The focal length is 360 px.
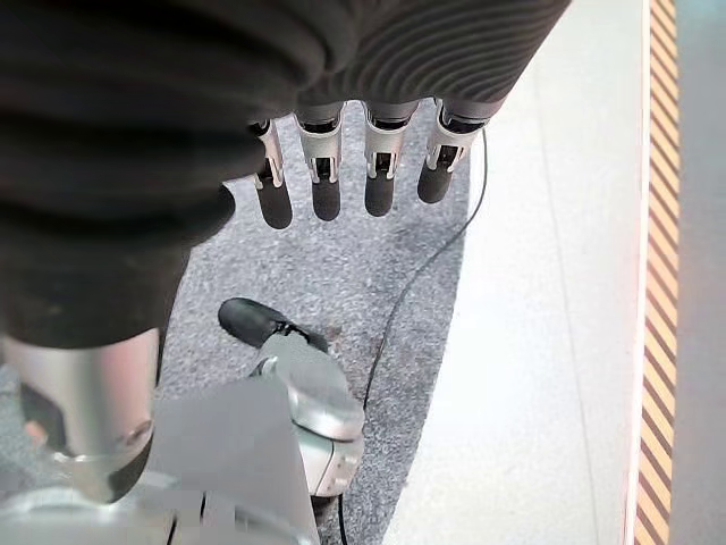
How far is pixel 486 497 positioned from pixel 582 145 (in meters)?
0.796

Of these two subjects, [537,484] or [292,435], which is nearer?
[292,435]

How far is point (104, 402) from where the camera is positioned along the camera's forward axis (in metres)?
0.066

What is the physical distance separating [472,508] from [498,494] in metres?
0.056

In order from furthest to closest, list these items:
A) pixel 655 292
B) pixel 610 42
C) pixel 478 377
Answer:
pixel 610 42, pixel 655 292, pixel 478 377

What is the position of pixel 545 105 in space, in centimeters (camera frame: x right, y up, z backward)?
(45.8, 44.3, -84.5)

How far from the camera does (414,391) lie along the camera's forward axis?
2.141 ft

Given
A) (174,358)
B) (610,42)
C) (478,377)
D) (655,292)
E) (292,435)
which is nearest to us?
(292,435)

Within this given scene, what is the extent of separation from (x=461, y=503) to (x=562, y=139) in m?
0.810

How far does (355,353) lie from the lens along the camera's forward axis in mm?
644

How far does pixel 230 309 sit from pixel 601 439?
744 mm

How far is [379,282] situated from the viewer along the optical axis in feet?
2.231

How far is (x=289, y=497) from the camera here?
0.179 metres

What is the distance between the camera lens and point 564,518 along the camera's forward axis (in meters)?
0.675

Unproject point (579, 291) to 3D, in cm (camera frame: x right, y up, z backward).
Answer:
(48.3, 0.5, -76.2)

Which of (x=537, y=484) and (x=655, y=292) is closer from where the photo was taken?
(x=537, y=484)

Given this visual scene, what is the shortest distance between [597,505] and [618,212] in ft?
2.035

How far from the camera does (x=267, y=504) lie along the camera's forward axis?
166 millimetres

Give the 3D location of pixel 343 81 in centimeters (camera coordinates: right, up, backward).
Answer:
(-0.2, 5.2, -8.8)

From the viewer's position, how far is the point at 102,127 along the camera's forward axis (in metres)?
0.043

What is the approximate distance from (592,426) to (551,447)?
0.101 metres

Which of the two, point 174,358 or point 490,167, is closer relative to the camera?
point 174,358

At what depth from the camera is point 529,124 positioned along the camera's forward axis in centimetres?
82.4
